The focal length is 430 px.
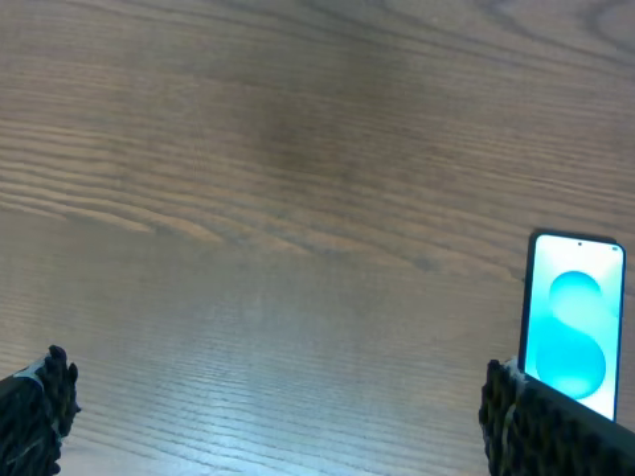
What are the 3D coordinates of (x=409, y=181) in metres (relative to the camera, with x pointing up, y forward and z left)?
(0.048, 0.376, -0.078)

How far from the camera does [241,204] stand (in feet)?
1.189

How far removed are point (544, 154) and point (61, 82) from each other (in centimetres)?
43.0

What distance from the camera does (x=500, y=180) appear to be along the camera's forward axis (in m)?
0.382

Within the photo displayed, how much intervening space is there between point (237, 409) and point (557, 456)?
0.305 m

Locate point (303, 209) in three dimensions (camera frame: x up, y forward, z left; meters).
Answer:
(0.024, 0.366, 0.013)

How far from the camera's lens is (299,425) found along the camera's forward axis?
0.344 metres

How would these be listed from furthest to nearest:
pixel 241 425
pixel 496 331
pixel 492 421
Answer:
1. pixel 496 331
2. pixel 241 425
3. pixel 492 421

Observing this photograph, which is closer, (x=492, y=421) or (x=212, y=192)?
(x=492, y=421)

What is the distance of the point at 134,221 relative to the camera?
0.353 metres

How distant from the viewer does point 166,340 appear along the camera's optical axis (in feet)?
1.127

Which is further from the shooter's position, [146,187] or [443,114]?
[443,114]

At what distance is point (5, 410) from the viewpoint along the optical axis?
6.8 centimetres

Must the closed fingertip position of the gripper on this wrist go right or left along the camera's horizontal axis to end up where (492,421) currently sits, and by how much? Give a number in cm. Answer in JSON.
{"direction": "right", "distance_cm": 4.6}

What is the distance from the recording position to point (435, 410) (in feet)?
1.159

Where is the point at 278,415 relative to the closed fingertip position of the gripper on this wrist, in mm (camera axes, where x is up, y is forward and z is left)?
(-109, 248, 23)

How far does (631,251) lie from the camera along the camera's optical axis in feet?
1.255

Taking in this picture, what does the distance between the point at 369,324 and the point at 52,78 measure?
0.352 metres

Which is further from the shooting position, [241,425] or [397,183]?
[397,183]

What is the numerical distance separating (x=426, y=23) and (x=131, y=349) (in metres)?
0.385

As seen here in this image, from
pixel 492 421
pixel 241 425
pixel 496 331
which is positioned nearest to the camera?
pixel 492 421

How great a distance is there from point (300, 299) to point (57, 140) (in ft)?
0.831

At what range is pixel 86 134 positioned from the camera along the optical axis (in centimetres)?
36.0

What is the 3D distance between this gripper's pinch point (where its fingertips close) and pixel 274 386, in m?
0.267

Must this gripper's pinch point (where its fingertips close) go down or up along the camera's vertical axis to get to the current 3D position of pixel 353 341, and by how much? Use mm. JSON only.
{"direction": "down", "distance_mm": 51}

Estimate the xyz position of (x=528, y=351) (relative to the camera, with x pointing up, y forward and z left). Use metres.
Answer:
(-0.091, 0.358, -0.168)
